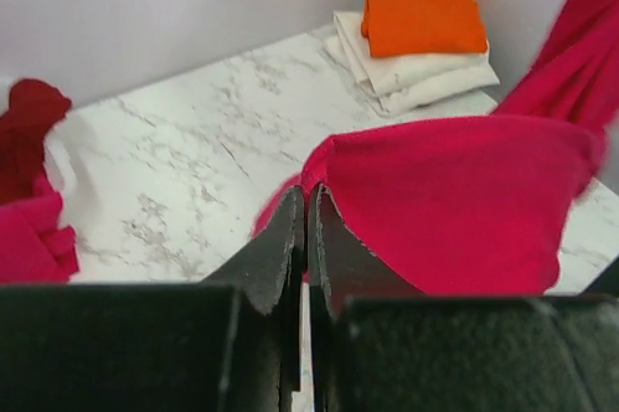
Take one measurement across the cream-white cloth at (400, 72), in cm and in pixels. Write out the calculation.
Real size ≈ 28.4 cm
Opposite edges: (325, 50), (464, 91)
Size in the image = √((464 - 325)² + (91 - 50)²) = 145 px
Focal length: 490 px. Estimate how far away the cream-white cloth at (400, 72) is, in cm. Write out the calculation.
Depth = focal length · real size / size in the image = 490 · 28.4 / 145 = 96.0 cm
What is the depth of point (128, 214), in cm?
69.5
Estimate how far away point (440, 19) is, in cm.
91.0
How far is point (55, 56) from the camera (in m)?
0.741
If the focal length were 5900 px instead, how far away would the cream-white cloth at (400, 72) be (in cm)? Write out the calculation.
Depth = focal length · real size / size in the image = 5900 · 28.4 / 145 = 1155.6 cm
